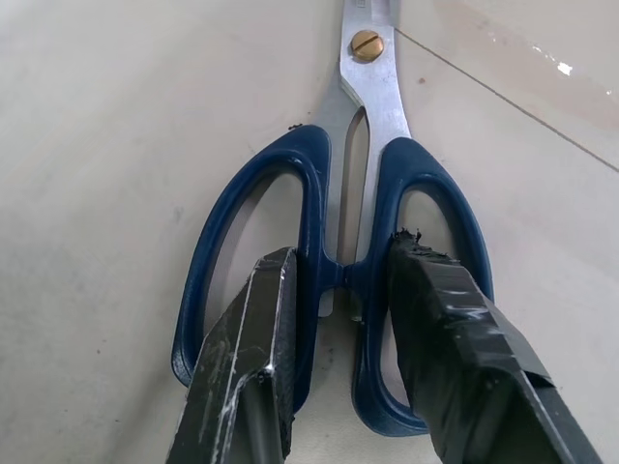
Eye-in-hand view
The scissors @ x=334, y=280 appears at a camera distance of 9.3 cm.
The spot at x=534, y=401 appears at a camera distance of 5.4 cm.
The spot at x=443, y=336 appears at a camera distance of 6.3 cm.
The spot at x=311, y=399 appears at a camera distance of 9.5 cm.
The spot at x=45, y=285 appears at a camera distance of 10.6 cm.
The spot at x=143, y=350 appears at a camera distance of 10.1 cm.
